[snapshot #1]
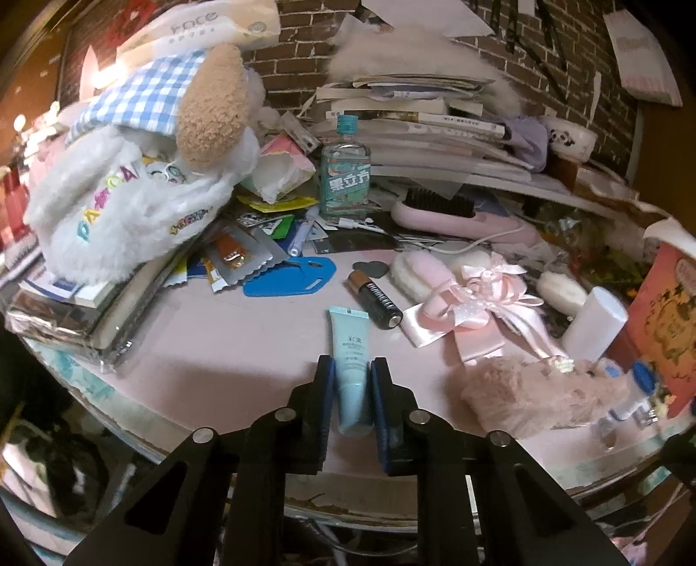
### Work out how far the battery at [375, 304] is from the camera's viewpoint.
6.6 inches.

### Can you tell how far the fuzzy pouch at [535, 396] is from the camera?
3.4 inches.

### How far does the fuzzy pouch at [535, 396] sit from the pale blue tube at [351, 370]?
3.3 inches.

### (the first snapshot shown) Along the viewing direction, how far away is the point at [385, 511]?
3.2 inches.

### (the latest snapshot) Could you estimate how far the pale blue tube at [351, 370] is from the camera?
4.6 inches.

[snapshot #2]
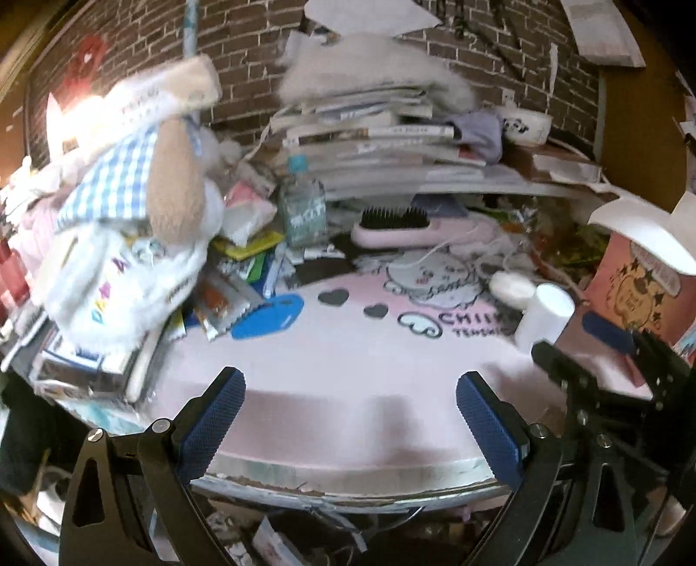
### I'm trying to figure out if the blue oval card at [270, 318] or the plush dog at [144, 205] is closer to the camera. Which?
The plush dog.

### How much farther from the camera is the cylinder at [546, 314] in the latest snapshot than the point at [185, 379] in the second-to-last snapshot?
1.9 inches.

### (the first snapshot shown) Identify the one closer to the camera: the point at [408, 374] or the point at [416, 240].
The point at [408, 374].

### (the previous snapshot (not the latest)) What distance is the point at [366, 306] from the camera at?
6.9 inches.

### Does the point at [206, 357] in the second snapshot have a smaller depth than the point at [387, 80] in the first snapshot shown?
Yes.

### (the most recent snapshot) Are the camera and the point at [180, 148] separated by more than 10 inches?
No.

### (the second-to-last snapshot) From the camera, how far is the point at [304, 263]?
8.1 inches.

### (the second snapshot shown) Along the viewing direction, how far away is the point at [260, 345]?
8.2 inches.

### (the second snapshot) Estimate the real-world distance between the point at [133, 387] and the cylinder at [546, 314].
12.5 inches.

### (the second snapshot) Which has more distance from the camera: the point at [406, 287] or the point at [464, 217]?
The point at [464, 217].

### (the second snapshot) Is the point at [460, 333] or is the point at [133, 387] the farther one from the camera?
The point at [460, 333].

